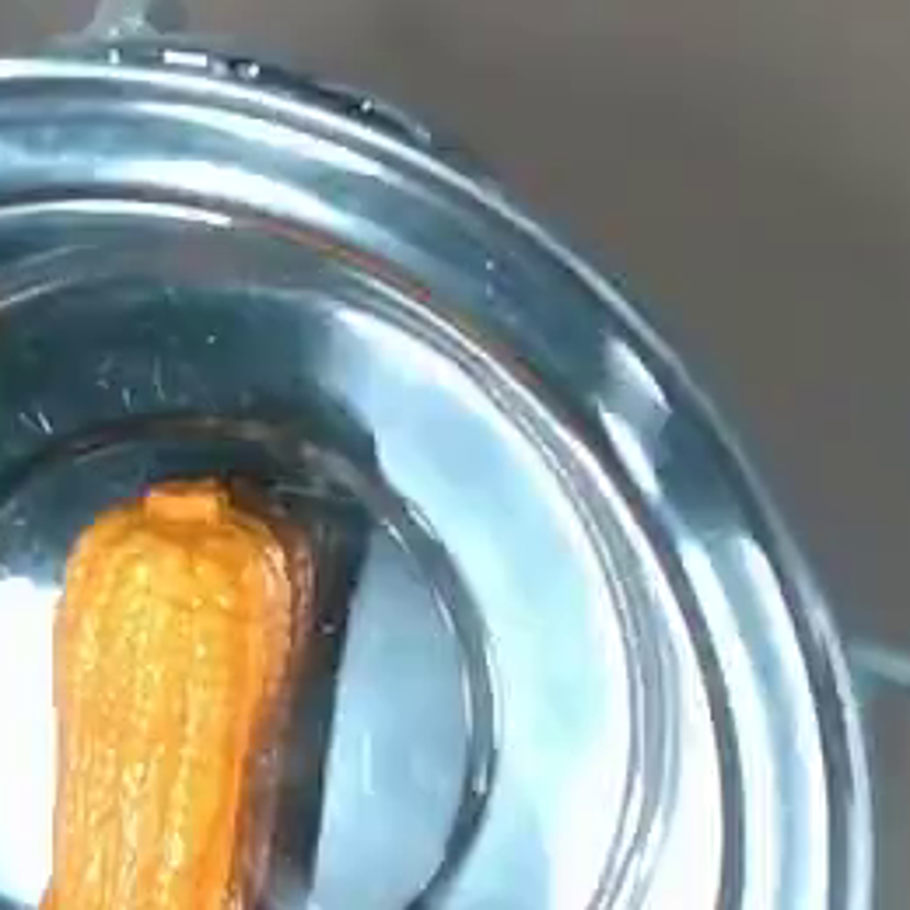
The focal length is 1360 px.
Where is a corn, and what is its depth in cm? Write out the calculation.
Position in the image: (187, 593)
Edges: (56, 795), (256, 830)
Size in the image = sqrt((256 - 56)^2 + (830 - 795)^2) = 203 px
Actual size: about 3.9 cm
Depth = focal length * actual size / size in the image = 1360 * 3.9 / 203 = 26.1 cm
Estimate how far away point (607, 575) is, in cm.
26.5
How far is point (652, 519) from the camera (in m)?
0.20
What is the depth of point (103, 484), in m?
0.29
